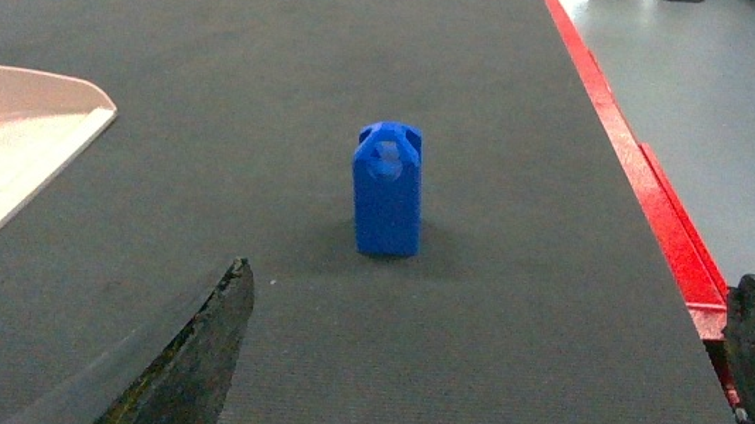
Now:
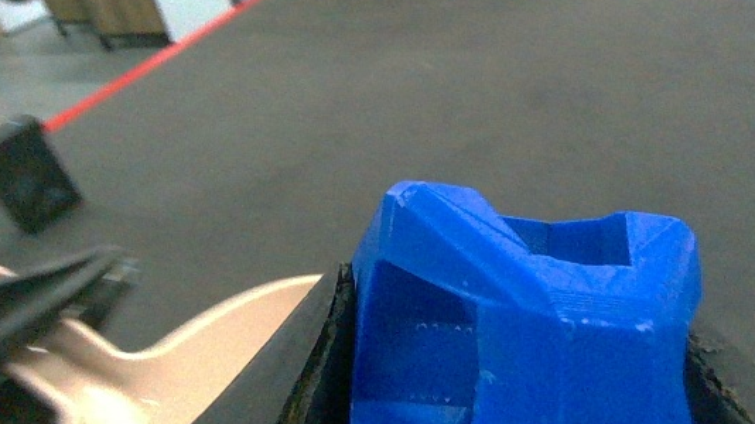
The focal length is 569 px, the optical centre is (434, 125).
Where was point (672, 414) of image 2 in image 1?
on the gripper
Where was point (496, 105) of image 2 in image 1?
[251, 10]
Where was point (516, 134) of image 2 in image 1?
[266, 26]
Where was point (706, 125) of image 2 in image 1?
[423, 23]
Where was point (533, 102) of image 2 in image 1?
[285, 8]
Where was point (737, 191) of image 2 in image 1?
[436, 54]
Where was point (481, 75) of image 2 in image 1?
out of view
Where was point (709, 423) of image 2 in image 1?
on the gripper
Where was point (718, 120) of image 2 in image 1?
[433, 20]
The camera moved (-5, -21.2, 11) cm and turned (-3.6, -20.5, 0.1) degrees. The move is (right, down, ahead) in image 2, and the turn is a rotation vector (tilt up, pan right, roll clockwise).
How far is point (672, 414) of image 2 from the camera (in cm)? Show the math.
Match in image 1: it moves with the camera, so can't triangulate
Estimated depth: about 6.5 cm
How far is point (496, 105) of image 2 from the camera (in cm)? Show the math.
Match in image 1: (251, 10)
Lens distortion: small
With the camera's turn undone = (251, 10) rotated by (3.6, 20.5, -0.1) degrees = (459, -22)
Disparity in y = -22 - 105 = -127 px
Pixels from centre = -22 - 125 = -147 px
Depth = (focal length * move down - pixels from centre * move ahead) / disparity = (569 * (-21.2) - (-147) * 11) / (-127) = (-12062.8 - (-1617)) / (-127) = -10445.8 / (-127) = 82.3 cm
